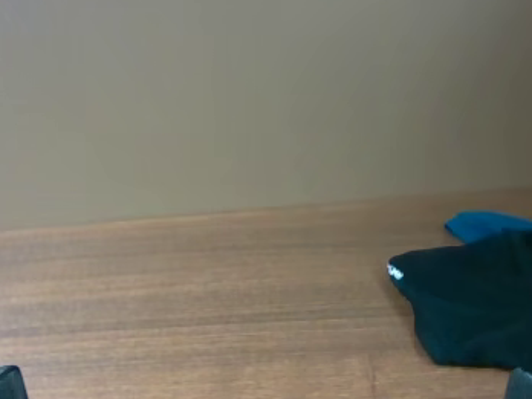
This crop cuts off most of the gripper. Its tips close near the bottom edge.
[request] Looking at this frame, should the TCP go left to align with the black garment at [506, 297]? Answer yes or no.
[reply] no
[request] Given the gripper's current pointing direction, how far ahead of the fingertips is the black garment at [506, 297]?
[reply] 26cm forward.
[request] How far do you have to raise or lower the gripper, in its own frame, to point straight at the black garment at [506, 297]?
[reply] 16cm down.
